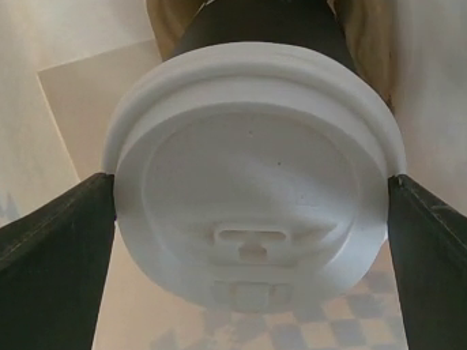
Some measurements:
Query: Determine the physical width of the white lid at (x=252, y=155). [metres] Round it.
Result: ~0.07 metres
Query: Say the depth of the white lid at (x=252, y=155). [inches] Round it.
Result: ~5 inches
